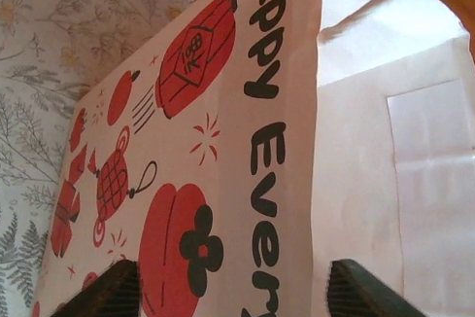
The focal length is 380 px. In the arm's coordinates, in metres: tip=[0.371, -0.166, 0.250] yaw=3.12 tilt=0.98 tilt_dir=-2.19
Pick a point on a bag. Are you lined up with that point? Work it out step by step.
Bag: pixel (257, 153)
Where the gripper would land if it went straight down: (24, 267)
Gap right in the picture ≈ 0.008 m
Gap up in the picture ≈ 0.033 m
Picture right, in the arm's axes = (cos(yaw), sin(yaw)) = (cos(3.12), sin(3.12)) = (-1.000, 0.022)
Picture up, in the arm's axes = (-sin(yaw), cos(yaw)) = (-0.022, -1.000)
Move = gap right × picture right + gap up × picture up = 0.008 × (-1.000, 0.022) + 0.033 × (-0.022, -1.000) = (-0.009, -0.033) m
New position = tip + move = (0.371, -0.166) + (-0.009, -0.033) = (0.362, -0.199) m
Length of the move = √((-0.009)² + (-0.033)²) = 0.034 m
Lined up (within 0.02 m)? 0.034 ≥ 0.02, so no
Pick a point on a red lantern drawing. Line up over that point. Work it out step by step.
Red lantern drawing: pixel (196, 55)
Where the gripper would land if it went straight down: (24, 267)
Gap right in the picture ≈ 0.014 m
Gap up in the picture ≈ 0.087 m
Picture right, in the arm's axes = (cos(yaw), sin(yaw)) = (cos(3.12), sin(3.12)) = (-1.000, 0.022)
Picture up, in the arm's axes = (-sin(yaw), cos(yaw)) = (-0.022, -1.000)
Move = gap right × picture right + gap up × picture up = 0.014 × (-1.000, 0.022) + 0.087 × (-0.022, -1.000) = (-0.016, -0.087) m
New position = tip + move = (0.371, -0.166) + (-0.016, -0.087) = (0.355, -0.253) m
Length of the move = √((-0.016)² + (-0.087)²) = 0.088 m
Already lined up (within 0.02 m)? 0.088 ≥ 0.02, so no
